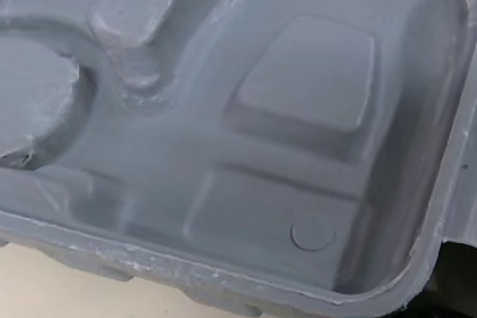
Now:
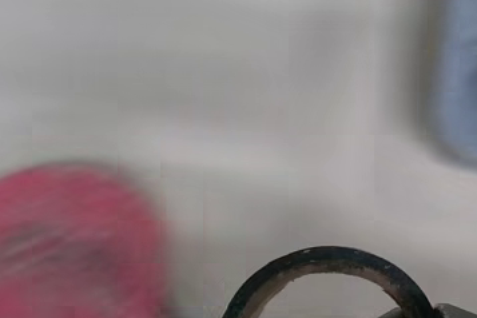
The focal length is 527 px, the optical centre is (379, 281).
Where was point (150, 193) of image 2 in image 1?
out of view
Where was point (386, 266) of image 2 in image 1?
moved
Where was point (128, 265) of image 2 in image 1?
out of view
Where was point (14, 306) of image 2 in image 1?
out of view
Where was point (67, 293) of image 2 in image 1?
out of view
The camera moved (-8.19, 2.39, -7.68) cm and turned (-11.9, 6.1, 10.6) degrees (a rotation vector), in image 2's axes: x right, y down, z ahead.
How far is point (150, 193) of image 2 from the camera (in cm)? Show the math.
Same point in image 1: out of view, so can't triangulate
Depth by eye ≈ 15.8 cm
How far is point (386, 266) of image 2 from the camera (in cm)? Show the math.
Same point in image 1: it moved, so can't triangulate
Depth by eye ≈ 9.4 cm
